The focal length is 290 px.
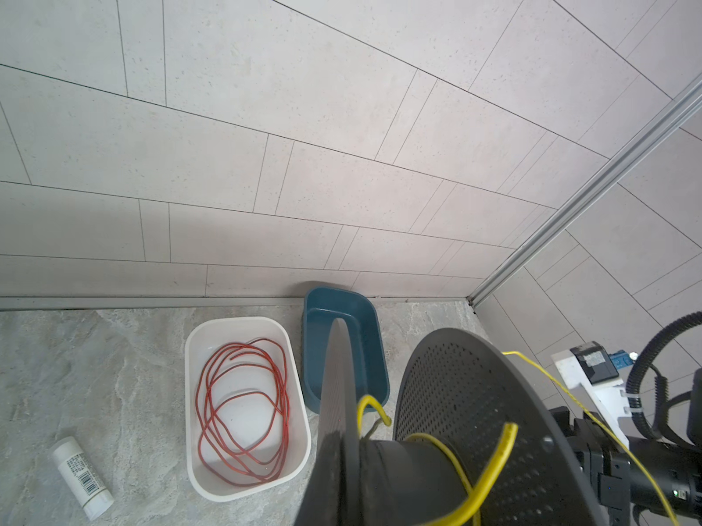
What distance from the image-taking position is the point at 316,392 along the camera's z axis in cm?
52.6

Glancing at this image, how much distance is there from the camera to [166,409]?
16.65 inches

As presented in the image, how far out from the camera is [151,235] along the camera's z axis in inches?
18.25

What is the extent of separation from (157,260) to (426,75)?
50.3cm

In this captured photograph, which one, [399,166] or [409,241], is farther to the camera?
[409,241]

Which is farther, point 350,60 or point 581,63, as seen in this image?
point 581,63

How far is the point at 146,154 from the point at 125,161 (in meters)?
0.03

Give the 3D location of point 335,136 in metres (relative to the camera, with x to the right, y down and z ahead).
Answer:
(-0.025, -0.174, 0.446)

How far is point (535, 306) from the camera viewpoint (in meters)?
0.82

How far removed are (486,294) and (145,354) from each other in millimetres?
895

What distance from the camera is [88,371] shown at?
415 millimetres

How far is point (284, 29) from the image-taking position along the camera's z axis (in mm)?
339

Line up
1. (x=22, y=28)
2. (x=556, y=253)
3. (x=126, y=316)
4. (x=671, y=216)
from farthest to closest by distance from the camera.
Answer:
(x=556, y=253) > (x=671, y=216) > (x=126, y=316) > (x=22, y=28)

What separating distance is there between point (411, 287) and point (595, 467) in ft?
1.89

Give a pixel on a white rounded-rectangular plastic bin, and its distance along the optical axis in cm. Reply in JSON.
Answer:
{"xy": [202, 364], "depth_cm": 48.1}

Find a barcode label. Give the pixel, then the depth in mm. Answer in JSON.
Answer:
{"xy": [81, 478], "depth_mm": 323}

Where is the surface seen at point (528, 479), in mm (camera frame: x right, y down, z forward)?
(57, 64, 91)

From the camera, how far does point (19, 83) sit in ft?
0.98

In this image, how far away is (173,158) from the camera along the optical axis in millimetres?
395
